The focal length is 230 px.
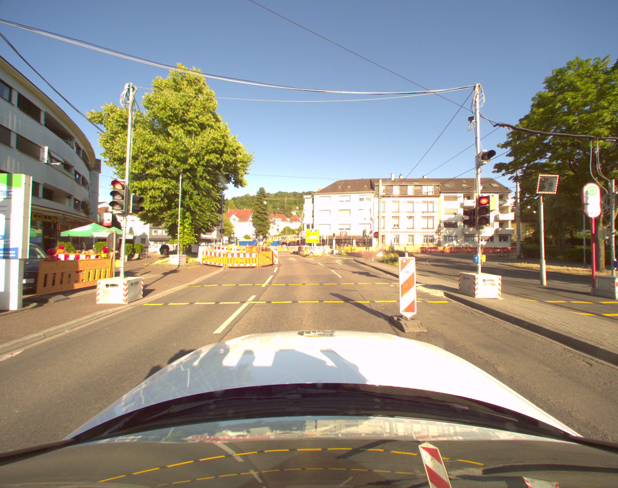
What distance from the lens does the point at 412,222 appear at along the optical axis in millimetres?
47312

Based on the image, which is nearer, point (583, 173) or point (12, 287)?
point (12, 287)

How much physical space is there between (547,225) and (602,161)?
15.2 metres

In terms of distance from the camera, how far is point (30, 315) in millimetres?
4850

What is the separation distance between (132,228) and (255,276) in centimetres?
6935

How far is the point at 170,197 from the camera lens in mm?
15895

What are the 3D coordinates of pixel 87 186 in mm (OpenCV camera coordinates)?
(-26650, -6582, 27301)

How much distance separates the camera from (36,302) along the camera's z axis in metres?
6.06

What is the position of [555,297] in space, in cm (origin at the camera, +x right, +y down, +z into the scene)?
(744, 167, 710)

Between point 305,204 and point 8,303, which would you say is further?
point 305,204

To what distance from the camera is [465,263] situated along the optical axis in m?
19.4

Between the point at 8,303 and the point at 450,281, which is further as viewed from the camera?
the point at 450,281

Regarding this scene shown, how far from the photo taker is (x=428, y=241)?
1849 inches

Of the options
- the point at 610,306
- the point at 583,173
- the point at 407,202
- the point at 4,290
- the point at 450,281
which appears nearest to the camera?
the point at 4,290

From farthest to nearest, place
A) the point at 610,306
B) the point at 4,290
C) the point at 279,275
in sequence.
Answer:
1. the point at 279,275
2. the point at 610,306
3. the point at 4,290

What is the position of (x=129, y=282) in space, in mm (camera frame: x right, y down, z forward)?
(-4988, 1084, 6287)

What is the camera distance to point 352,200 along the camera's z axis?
48.4m

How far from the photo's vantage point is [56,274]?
655cm

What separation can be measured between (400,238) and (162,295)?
45.9m

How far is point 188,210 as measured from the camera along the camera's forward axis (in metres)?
16.8

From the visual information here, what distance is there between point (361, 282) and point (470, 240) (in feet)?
157

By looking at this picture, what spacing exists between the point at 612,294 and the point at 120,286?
14.3 meters

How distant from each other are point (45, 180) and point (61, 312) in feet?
64.4
